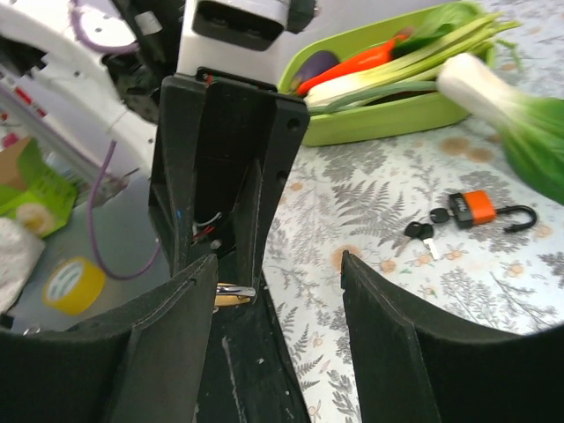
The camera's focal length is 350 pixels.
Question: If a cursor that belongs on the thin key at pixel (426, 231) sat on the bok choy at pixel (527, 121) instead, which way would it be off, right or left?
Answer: Right.

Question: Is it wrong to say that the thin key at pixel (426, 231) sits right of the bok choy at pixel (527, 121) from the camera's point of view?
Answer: Yes.

